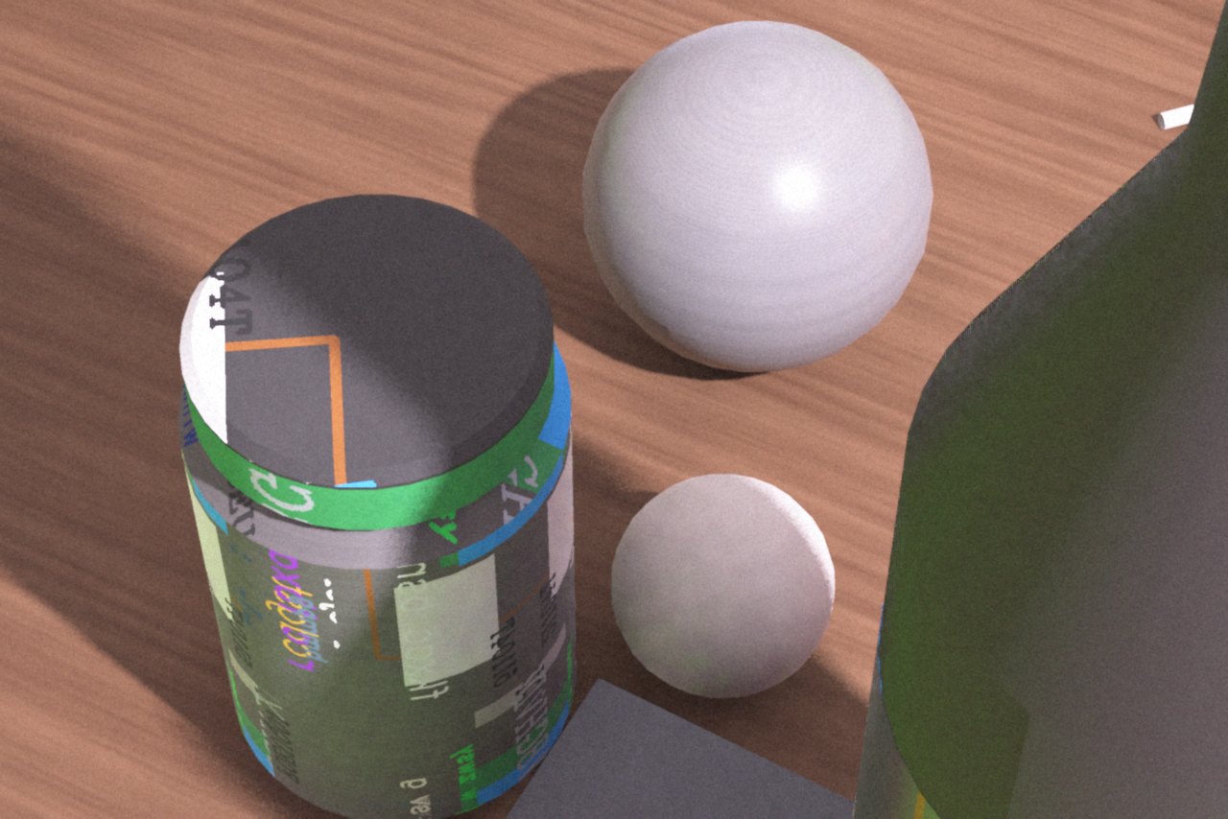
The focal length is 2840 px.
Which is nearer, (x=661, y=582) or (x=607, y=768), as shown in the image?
(x=607, y=768)

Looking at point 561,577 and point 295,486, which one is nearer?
point 295,486

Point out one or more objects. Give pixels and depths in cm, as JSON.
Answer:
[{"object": "jar", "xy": [384, 503], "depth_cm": 41.8}]

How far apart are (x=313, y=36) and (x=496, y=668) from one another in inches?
7.85

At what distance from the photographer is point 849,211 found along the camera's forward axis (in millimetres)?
512

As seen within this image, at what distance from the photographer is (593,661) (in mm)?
519

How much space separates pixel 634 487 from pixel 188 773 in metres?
0.101

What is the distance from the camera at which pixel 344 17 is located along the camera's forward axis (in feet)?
2.021

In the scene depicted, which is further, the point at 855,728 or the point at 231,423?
the point at 855,728

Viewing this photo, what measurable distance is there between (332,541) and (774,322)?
0.399ft

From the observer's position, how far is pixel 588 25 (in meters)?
0.615

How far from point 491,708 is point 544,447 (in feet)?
0.181

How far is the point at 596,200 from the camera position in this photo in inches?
20.80

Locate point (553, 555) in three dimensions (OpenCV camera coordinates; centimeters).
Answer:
(-1.0, 2.4, 45.6)

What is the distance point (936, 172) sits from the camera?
590 millimetres

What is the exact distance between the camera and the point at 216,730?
1.673 feet

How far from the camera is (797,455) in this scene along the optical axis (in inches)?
21.51

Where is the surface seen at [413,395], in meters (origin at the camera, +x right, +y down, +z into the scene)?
(-0.030, -0.002, 0.422)
